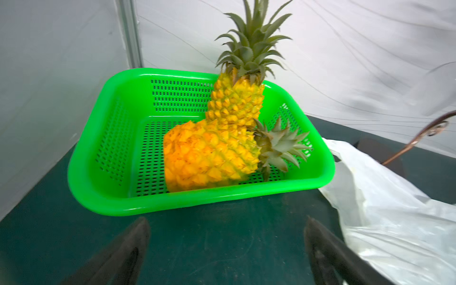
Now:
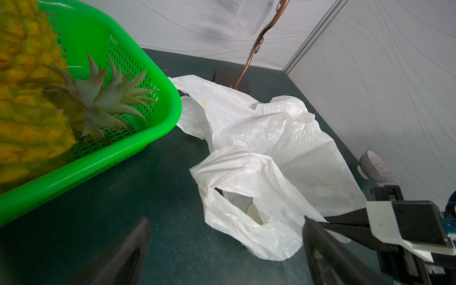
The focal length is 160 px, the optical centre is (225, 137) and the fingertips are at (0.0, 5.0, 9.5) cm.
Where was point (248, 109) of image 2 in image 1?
[413, 198]
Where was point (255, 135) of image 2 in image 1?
[424, 238]
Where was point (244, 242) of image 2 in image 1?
out of view
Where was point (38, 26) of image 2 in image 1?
[262, 99]
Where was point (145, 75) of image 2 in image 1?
[306, 135]
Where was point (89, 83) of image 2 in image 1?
[275, 134]
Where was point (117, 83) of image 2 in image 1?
[291, 138]
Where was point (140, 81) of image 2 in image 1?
[301, 139]
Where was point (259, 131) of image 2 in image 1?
[432, 235]
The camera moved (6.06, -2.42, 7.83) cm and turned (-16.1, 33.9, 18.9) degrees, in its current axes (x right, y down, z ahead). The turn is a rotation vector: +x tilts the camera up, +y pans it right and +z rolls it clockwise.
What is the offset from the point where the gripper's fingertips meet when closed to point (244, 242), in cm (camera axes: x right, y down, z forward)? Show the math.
Match in image 1: out of view, so can't triangulate
Estimated depth ≈ 18.9 cm
Right of the camera ≈ 2.3 cm
Down from the camera ≈ 11.6 cm
Offset = (right, down, depth) − fingertips = (2.3, 11.6, 18.9) − (0.0, 5.0, 9.5) = (2.3, 6.6, 9.4) cm
Between the fingers? no
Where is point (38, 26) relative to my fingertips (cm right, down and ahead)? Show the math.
Match in image 1: (262, 99)
Lens distortion: small
With the camera's turn undone = (262, 99) rotated by (16.1, -33.9, -18.9) degrees = (137, 47)
Shift in x = 137 − 38 = 99 px
Pixels from centre = 137 − 225 = -88 px
Depth = (focal length × move right − pixels from centre × move ahead) / shift = (160 × 6.06 − (-88) × 7.83) / 99 = (969.6 − (-689.04)) / 99 = 1658.64 / 99 = 16.8 cm
Right of the camera ≈ -19.8 cm
Down from the camera ≈ -11.0 cm
Offset = (right, down, depth) − fingertips = (-19.8, -11.0, 16.8) − (0.0, 5.0, 9.5) = (-19.8, -16.0, 7.3) cm
Between the fingers? no
